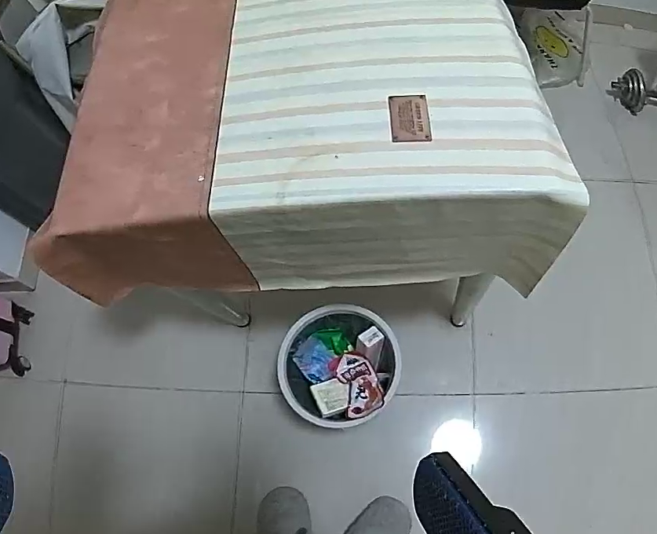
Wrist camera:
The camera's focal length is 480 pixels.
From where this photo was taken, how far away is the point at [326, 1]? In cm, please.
Close to 68.3cm.
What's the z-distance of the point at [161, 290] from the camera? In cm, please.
Approximately 134.0cm.
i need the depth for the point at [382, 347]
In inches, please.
Maybe 37.9in.
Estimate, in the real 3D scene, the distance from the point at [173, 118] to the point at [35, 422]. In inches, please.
Around 44.5in, point to point.
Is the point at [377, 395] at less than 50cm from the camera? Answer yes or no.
No.
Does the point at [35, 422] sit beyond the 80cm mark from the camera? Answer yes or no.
Yes.
